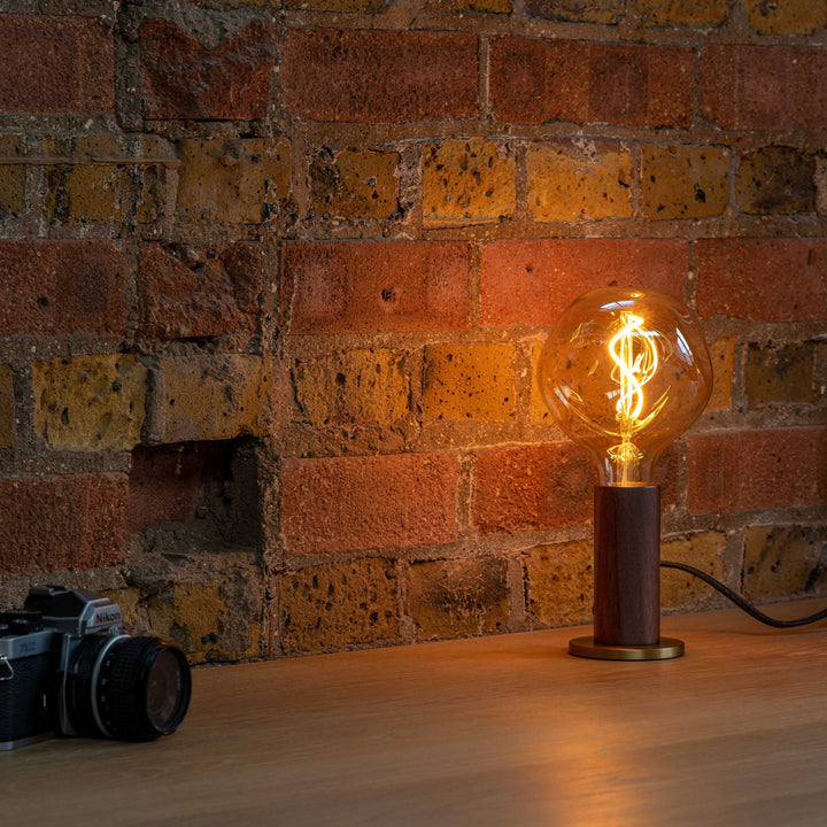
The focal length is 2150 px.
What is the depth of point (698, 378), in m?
1.534
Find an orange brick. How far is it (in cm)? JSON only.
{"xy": [579, 182], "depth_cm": 163.7}
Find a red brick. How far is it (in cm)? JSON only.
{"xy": [570, 273], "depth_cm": 163.9}
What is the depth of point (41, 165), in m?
1.441
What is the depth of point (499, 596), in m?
1.625
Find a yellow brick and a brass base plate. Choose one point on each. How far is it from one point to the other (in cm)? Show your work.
Yellow brick: at (209, 397), depth: about 150.4 cm
Brass base plate: at (626, 651), depth: about 151.0 cm
Offset in the image plane: about 34.2 cm
Depth offset = 151.0 - 150.4 = 0.6 cm
Straight-line distance = sqrt(offset in the image plane^2 + depth offset^2) = sqrt(34.2^2 + 0.6^2) = 34.2 cm
